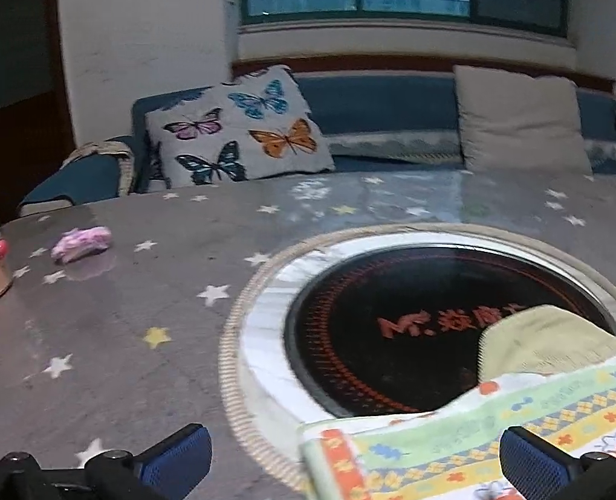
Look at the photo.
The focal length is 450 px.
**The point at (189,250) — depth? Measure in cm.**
41.2

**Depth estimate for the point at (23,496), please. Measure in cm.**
7.0

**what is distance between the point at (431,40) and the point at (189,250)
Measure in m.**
2.376

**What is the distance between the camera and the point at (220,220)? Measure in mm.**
472

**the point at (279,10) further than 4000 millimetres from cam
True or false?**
False.

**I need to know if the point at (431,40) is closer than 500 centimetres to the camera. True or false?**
True.

